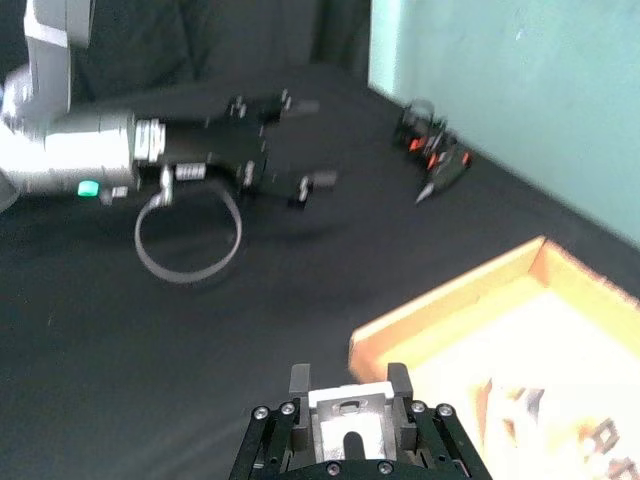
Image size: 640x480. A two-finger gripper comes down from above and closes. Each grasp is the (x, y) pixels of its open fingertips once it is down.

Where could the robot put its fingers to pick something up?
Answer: [[480, 374], [556, 434]]

